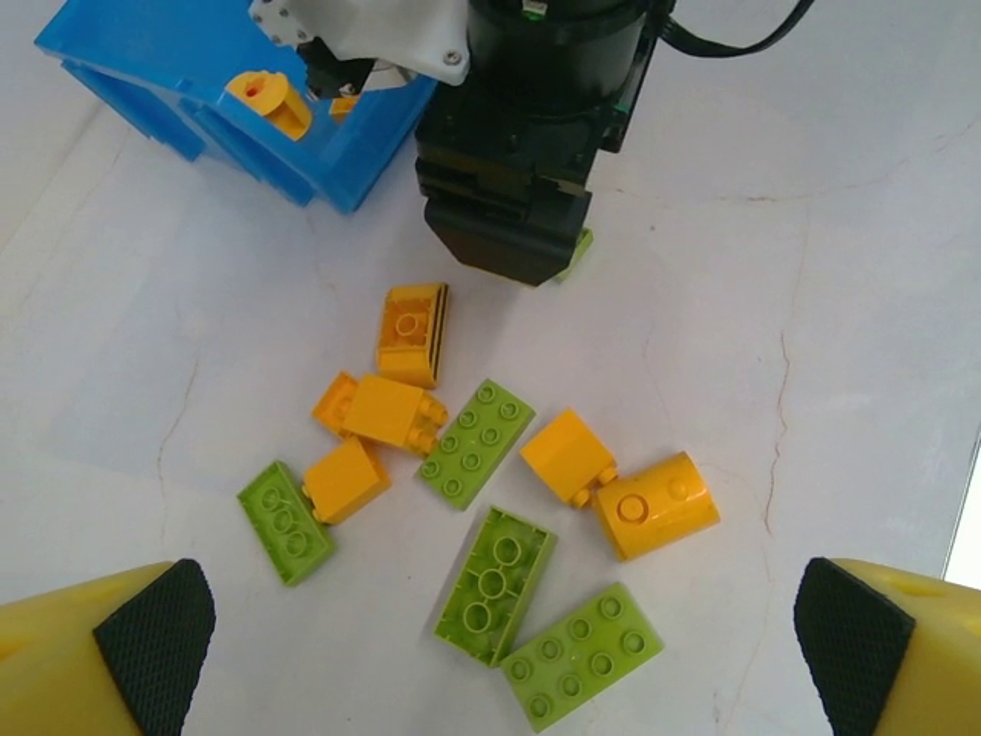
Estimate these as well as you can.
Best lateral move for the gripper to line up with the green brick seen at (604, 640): right.
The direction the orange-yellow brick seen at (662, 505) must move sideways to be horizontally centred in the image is left.
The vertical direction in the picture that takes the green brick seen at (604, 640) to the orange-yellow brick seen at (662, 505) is up.
